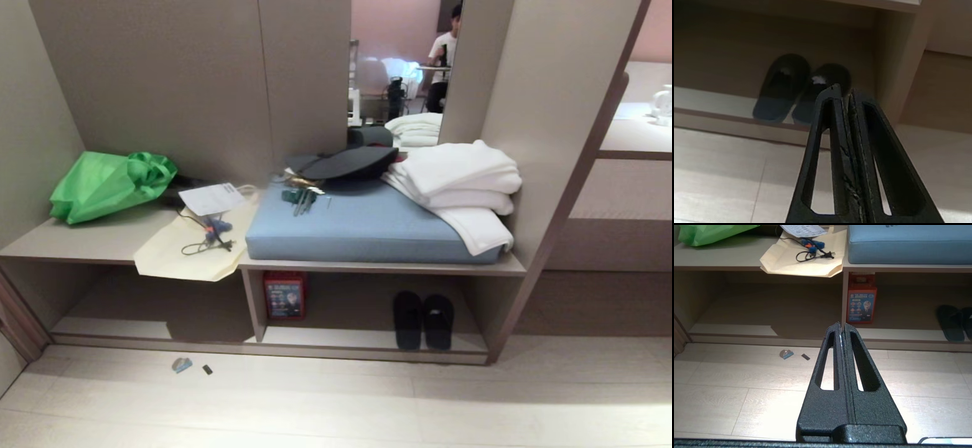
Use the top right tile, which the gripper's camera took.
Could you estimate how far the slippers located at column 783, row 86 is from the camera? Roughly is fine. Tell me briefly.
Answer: I'd say 1.00 m.
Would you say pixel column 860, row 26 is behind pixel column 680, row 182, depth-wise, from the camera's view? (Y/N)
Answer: Y
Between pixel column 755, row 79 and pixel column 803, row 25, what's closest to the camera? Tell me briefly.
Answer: Pixel column 755, row 79.
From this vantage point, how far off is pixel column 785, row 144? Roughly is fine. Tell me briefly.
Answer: 0.99 m, roughly.
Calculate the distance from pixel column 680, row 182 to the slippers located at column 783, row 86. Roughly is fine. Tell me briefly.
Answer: Just about 0.35 m.
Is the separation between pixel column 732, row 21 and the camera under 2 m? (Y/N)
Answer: Y
